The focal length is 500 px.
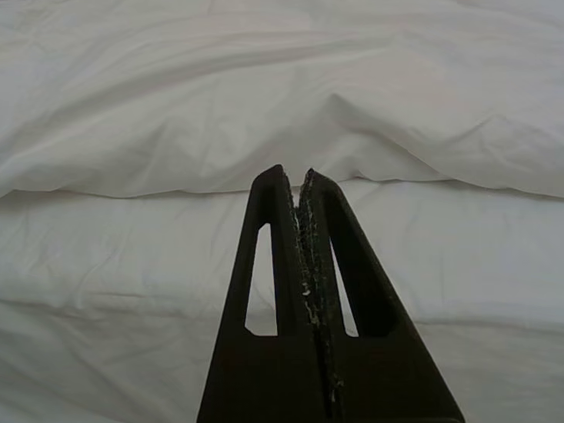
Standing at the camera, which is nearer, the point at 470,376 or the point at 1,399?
the point at 470,376

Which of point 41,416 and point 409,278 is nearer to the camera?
point 409,278

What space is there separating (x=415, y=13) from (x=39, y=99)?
35.0 cm

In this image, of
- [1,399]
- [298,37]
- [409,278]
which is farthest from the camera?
[1,399]

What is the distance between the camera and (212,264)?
0.399 metres

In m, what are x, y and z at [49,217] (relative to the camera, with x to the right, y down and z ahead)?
(-0.204, 0.005, 0.429)

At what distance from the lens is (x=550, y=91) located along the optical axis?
1.340ft

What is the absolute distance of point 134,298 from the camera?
39.9cm

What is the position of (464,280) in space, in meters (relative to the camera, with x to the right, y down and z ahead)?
(0.141, 0.053, 0.393)

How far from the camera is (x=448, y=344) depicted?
1.297ft

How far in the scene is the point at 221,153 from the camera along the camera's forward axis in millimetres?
394

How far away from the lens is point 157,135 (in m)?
0.396

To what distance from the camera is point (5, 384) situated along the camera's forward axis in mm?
494

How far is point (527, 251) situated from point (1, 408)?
0.542 m

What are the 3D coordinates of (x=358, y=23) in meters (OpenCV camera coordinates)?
(0.069, -0.170, 0.451)

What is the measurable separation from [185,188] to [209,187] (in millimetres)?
21

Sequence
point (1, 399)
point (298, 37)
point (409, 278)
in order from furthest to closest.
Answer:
point (1, 399), point (298, 37), point (409, 278)

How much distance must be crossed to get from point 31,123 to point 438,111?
326mm

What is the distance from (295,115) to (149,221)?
0.152 meters

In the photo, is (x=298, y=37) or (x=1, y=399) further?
(x=1, y=399)

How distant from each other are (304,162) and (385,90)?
0.087 metres

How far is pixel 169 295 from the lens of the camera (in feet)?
1.297

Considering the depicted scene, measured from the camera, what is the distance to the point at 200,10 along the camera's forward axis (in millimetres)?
459
